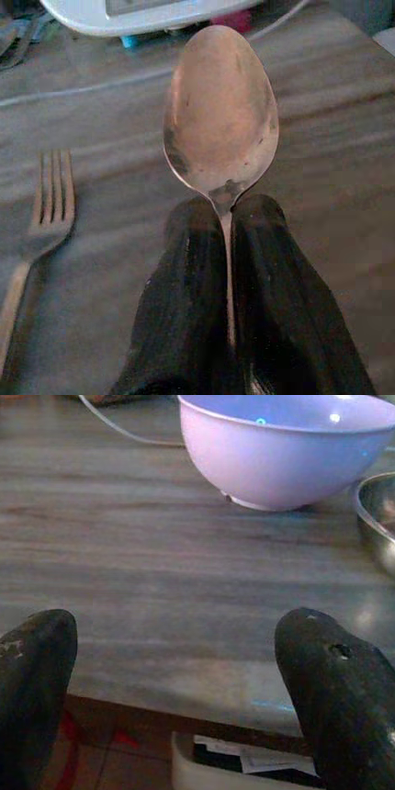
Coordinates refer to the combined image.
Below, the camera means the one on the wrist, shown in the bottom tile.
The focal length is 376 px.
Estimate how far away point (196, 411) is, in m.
0.23
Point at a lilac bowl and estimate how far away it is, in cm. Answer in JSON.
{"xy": [284, 445], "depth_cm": 20.6}
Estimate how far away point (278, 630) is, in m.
0.10
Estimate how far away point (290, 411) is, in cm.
30.9
